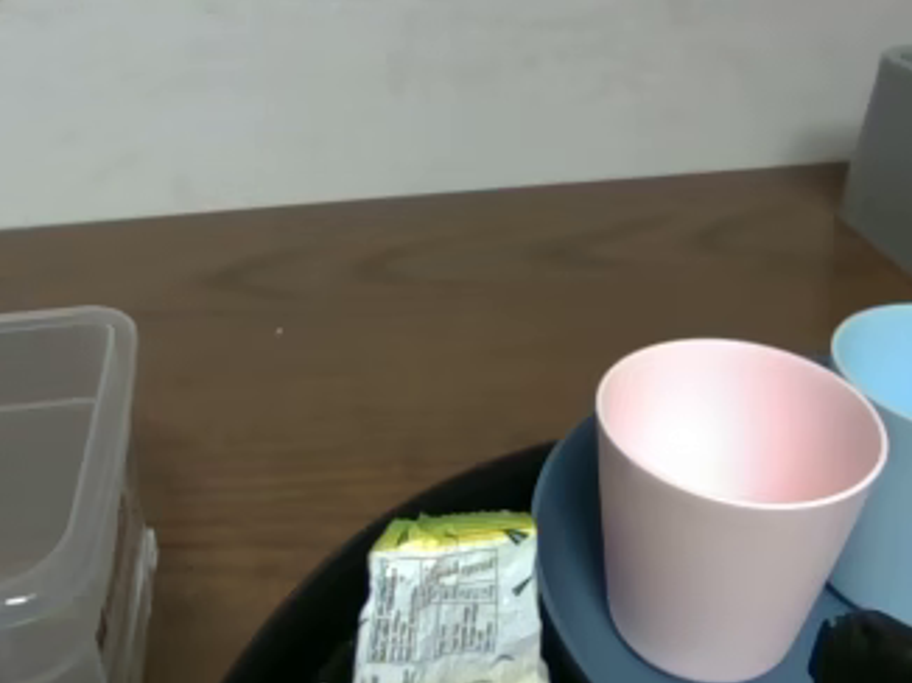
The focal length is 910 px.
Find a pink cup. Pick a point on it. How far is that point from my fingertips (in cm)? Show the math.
Where the fingertips would meet: pixel (383, 662), depth ~ 9.5 cm
Pink cup: pixel (742, 446), depth ~ 28.5 cm
Forward = object depth - fingertip depth = 28.5 - 9.5 = 19.0 cm
Right of the fingertips ~ 11.1 cm
Down from the fingertips ~ -0.1 cm
Distance = sqrt(forward**2 + right**2 + down**2) = sqrt(19.0**2 + 11.1**2 + (-0.1)**2) = 22.0 cm
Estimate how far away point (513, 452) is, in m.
0.382
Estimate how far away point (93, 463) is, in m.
0.236
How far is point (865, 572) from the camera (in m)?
0.281
